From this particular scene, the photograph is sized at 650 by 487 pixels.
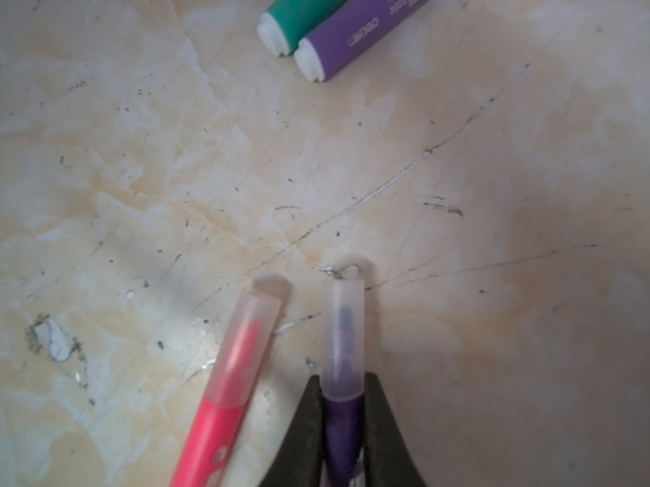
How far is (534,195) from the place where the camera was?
0.104 metres

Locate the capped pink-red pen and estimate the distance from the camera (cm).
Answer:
(221, 400), 9.6 cm

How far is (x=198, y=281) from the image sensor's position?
0.113 m

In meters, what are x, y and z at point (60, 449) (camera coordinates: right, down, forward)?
(-0.099, 0.072, 0.112)

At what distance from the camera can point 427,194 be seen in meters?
0.108

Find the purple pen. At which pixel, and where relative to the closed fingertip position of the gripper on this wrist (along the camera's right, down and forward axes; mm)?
[341,430], offset (-2, 3, -14)

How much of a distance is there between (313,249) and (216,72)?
84 millimetres

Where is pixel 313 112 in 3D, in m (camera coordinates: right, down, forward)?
(-0.005, -0.052, 0.115)

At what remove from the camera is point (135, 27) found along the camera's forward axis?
0.413ft

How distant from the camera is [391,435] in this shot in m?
0.068

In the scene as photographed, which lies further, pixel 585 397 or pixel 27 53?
pixel 27 53

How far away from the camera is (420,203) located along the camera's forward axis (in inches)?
4.25

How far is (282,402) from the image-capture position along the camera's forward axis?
10.5 cm

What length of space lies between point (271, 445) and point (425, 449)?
5.7cm

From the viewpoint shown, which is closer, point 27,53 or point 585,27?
point 585,27

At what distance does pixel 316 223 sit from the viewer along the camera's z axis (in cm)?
11.1

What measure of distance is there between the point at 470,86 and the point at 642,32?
7.7 centimetres

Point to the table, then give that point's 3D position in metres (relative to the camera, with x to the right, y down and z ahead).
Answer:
(541, 211), at (0.087, -0.012, 0.103)

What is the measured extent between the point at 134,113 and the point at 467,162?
14.2 cm
